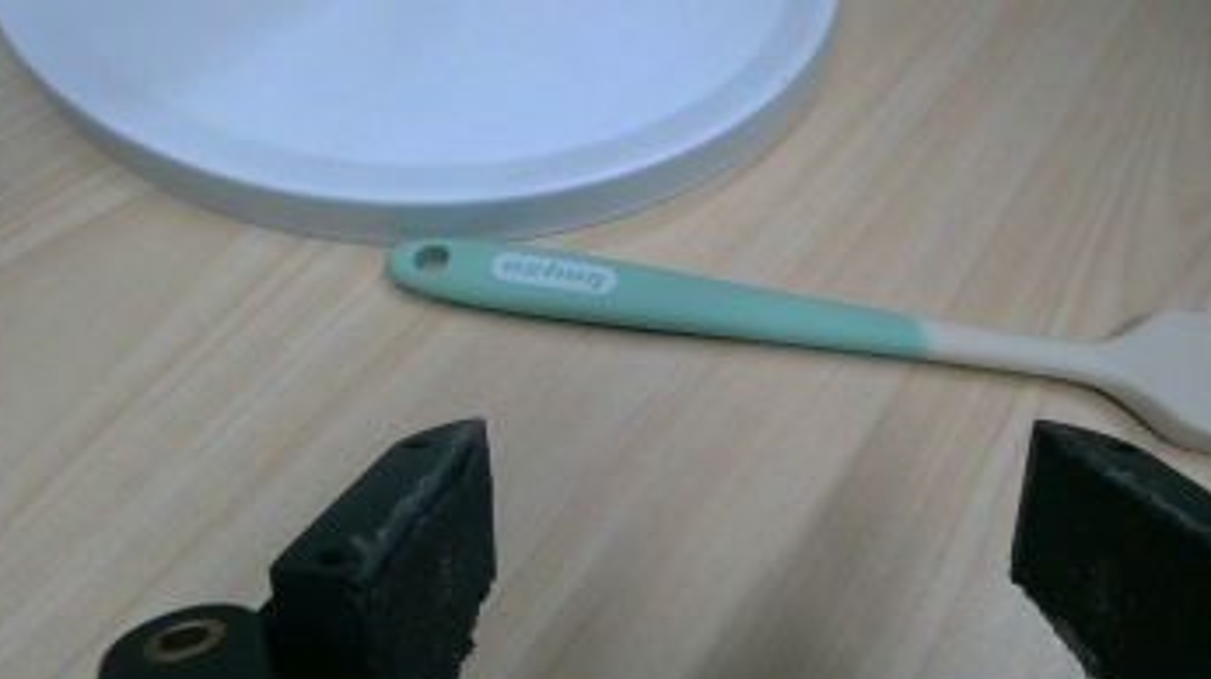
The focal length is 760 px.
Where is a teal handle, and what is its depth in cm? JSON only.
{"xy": [491, 274], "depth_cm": 14.9}
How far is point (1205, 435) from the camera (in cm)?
15.2
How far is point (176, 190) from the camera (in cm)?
15.6
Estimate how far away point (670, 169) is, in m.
0.17
